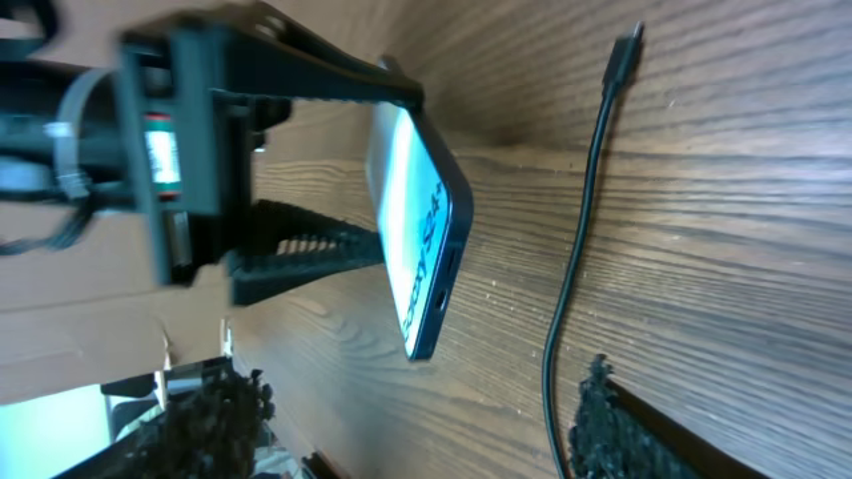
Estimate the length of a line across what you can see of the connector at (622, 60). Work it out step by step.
Real size ≈ 3.3 cm
Endpoints: (612, 93), (635, 25)
Apparent size = sqrt((635 - 612)^2 + (93 - 25)^2) = 72 px
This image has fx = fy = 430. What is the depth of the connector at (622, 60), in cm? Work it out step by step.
Depth = focal length * real size / apparent size = 430 * 3.3 / 72 = 19.7 cm
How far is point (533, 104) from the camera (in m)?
0.24
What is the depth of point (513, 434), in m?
0.27
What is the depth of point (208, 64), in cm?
13.4
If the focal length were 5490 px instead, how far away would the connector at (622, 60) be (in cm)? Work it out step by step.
Depth = focal length * real size / apparent size = 5490 * 3.3 / 72 = 251.6 cm
